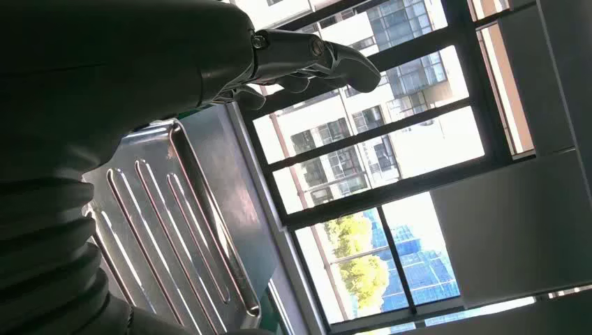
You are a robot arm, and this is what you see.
Tell me the distance between the surface at 363,47 and the surface at 533,253. (in m) A rough figure will do. Just the number.
2.6
What is the depth value of the surface at 363,47 in m? A rough figure will do. Just the number.
2.9
Tell me the distance from the camera to the surface at 533,253. (in m) A rough figure will do. Just the number.
2.9
